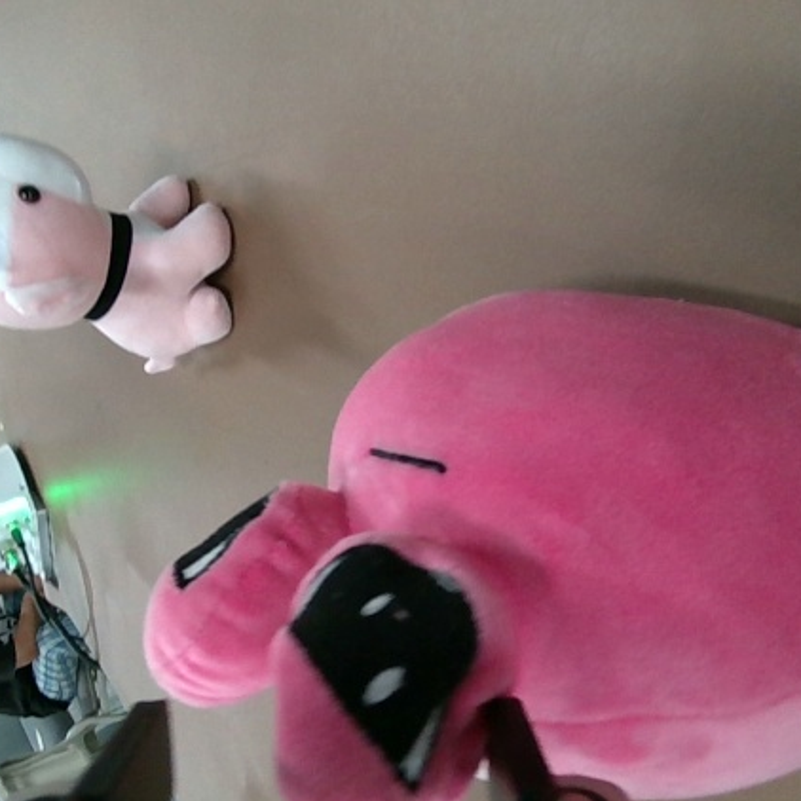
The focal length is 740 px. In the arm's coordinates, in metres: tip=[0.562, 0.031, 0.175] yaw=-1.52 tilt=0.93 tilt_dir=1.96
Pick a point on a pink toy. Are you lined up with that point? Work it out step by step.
Pink toy: at (674, 551)
Spot straight below the gripper: (723, 503)
Gap right in the image ≈ 0.041 m (as if seen from straight overhead; perspective puts the point's pixel left of the landing spot)
Gap up in the image ≈ 0.040 m (as if seen from straight overhead; perspective puts the point's pixel below the landing spot)
Image right, in the arm's axes = (cos(yaw), sin(yaw)) = (cos(-1.52), sin(-1.52)) = (0.051, -0.999)
Image up, in the arm's axes = (-sin(yaw), cos(yaw)) = (0.999, 0.051)
Move = gap right × image right + gap up × image up = 0.041 × (0.051, -0.999) + 0.040 × (0.999, 0.051) = (0.042, -0.039) m
Target = tip + move = (0.562, 0.031) + (0.042, -0.039) = (0.604, -0.008) m
Length of the move = √(0.042² + (-0.039)²) = 0.057 m
Lined up (within 0.02 m)? 0.057 ≥ 0.02, so no
